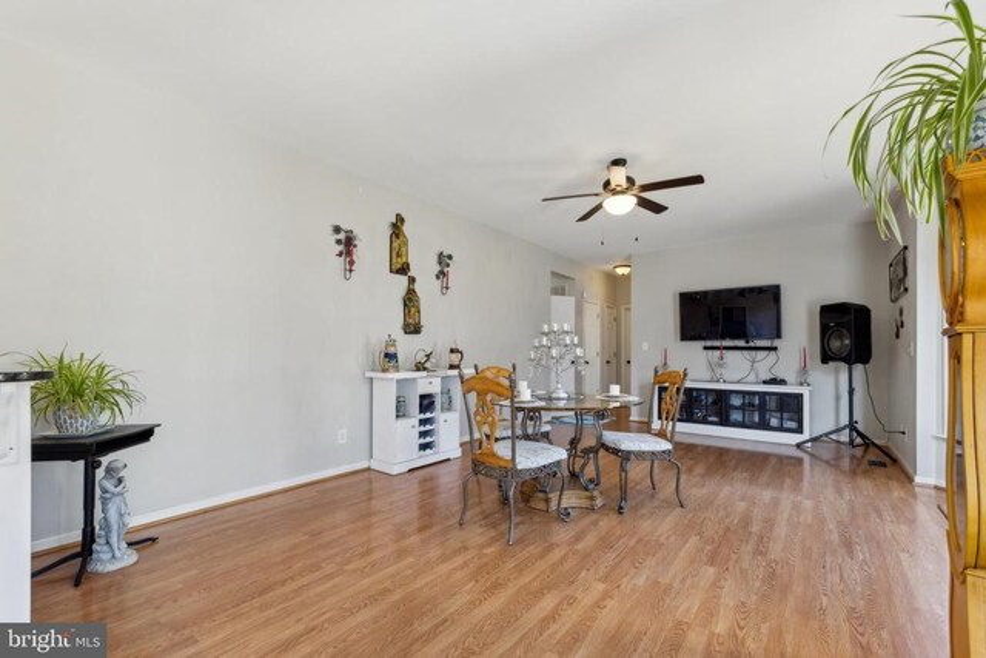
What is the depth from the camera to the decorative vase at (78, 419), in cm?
229.1
